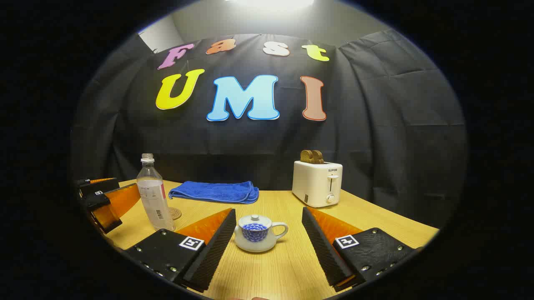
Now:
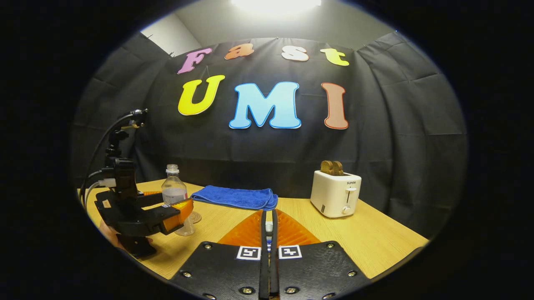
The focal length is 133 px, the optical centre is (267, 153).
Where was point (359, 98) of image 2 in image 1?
[338, 91]
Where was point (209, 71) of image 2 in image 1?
[189, 65]
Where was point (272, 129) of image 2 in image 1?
[250, 120]
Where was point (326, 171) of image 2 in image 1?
[306, 161]
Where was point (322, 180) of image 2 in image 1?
[302, 170]
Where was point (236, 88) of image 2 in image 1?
[215, 81]
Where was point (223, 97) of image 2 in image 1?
[202, 90]
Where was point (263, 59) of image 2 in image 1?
[244, 54]
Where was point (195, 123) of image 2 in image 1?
[172, 118]
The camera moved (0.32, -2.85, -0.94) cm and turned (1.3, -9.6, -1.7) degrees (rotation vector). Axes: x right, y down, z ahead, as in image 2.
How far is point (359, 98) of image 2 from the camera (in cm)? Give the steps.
In image 1: (338, 91)
Lens distortion: too large to triangulate
Depth by eye: about 60.6 cm
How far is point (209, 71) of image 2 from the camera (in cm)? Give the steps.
In image 1: (189, 65)
Lens distortion: too large to triangulate
Depth by eye: about 68.9 cm
